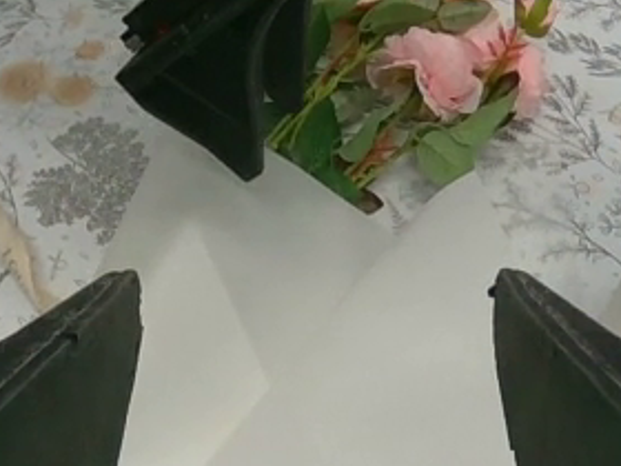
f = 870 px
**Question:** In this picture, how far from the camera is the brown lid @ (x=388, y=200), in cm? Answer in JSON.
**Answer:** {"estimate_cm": null}

